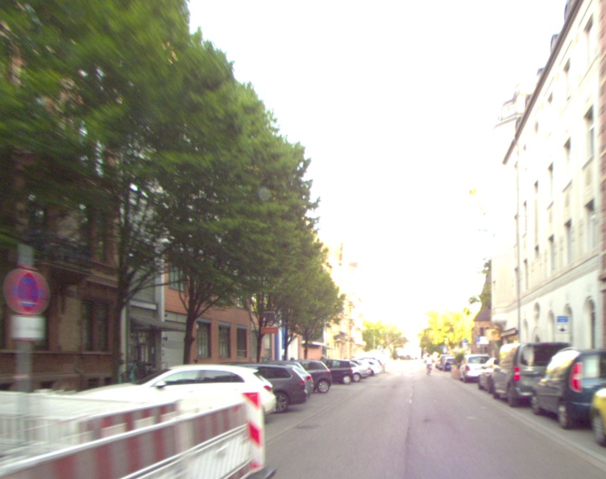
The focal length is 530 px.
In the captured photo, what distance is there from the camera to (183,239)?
1527 cm

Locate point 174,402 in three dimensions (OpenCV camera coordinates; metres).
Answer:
(-2.76, 3.60, 11.96)

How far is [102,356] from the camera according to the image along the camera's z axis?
23.8 metres

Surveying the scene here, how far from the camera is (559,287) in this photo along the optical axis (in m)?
23.1

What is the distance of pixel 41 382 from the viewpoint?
64.6 feet

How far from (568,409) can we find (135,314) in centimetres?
2257

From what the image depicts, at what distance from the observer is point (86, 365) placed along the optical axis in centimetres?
2267

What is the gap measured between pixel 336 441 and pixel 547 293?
18893mm

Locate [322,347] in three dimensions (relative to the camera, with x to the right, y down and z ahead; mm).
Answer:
(2779, 14725, 72292)

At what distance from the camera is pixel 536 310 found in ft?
91.5

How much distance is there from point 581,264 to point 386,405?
33.0 ft

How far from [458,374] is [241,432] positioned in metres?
29.2

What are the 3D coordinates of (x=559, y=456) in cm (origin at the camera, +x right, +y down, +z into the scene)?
(403, 334, 726)

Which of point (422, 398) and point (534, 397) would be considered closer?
point (534, 397)

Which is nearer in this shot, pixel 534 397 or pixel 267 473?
pixel 267 473

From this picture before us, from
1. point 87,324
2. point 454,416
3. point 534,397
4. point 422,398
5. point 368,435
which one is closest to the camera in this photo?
point 368,435

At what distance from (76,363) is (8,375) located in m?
3.53

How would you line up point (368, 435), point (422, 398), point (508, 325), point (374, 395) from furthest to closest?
point (508, 325) > point (374, 395) > point (422, 398) > point (368, 435)

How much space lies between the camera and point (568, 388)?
8929 millimetres

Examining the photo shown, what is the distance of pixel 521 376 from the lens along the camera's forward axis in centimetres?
1338

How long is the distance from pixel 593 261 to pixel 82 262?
65.3ft

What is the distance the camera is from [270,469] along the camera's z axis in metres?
7.98

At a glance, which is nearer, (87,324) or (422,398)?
(422,398)
